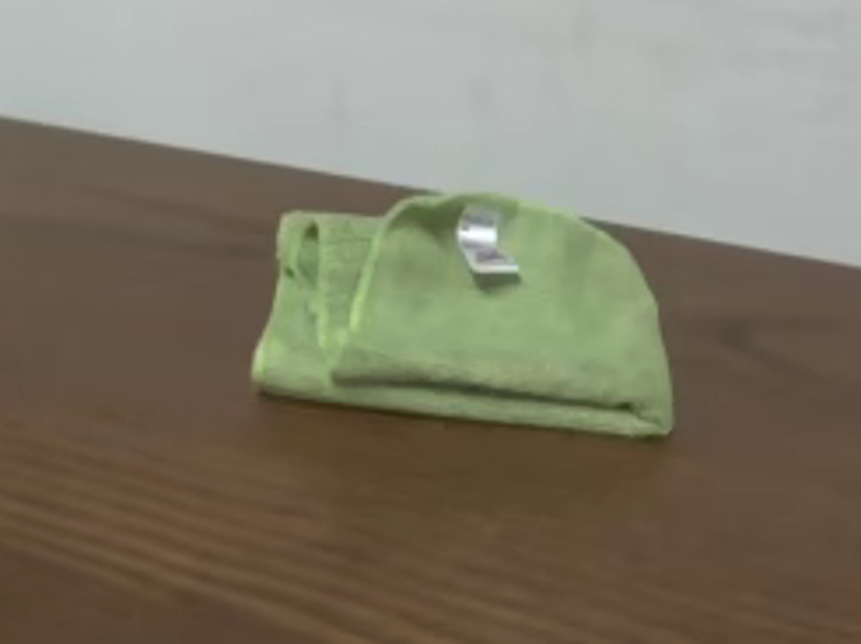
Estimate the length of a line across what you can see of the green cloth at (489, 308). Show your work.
Actual size ≈ 15.9 cm
Edges: (278, 287), (654, 326)
Size in the image = √((654 - 278)² + (326 - 287)²) = 378 px
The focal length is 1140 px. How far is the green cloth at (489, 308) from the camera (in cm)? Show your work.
Distance from the camera = focal length × actual size / size in the image = 1140 × 15.9 / 378 = 48.0 cm
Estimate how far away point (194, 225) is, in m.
0.605
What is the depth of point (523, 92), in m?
0.651
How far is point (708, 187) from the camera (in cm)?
64.3
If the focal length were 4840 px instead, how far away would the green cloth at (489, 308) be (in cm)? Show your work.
Distance from the camera = focal length × actual size / size in the image = 4840 × 15.9 / 378 = 203.6 cm
